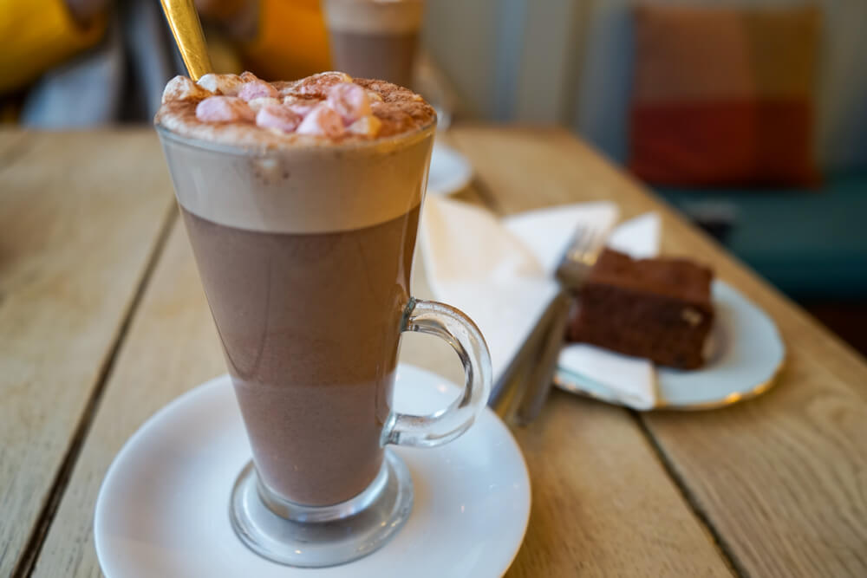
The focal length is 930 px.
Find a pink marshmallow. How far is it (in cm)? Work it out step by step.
Location: (224, 110)
Edges: (196, 108), (254, 113)
Apparent span = √((254 − 196)² + (113 − 108)²) = 58 px
True span ≈ 1.8 cm
Depth = focal length × true span ÷ apparent span = 930 × 1.8 ÷ 58 = 28.9 cm
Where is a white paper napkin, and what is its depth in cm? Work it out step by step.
Location: (527, 279)
Edges: (423, 213), (652, 366)
Apparent span = √((652 − 423)² + (366 − 213)²) = 275 px
True span ≈ 15.0 cm
Depth = focal length × true span ÷ apparent span = 930 × 15.0 ÷ 275 = 50.7 cm
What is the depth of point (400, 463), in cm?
37.5
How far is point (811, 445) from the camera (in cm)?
40.1
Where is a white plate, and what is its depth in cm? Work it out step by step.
Location: (724, 366)
Edges: (564, 389), (779, 337)
Apparent span = √((779 − 564)² + (389 − 337)²) = 221 px
True span ≈ 10.3 cm
Depth = focal length × true span ÷ apparent span = 930 × 10.3 ÷ 221 = 43.3 cm
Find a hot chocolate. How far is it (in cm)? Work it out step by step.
Location: (316, 297)
Edges: (284, 82), (354, 557)
Apparent span = √((354 − 284)² + (557 − 82)²) = 480 px
True span ≈ 16.2 cm
Depth = focal length × true span ÷ apparent span = 930 × 16.2 ÷ 480 = 31.4 cm
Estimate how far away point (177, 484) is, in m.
0.355
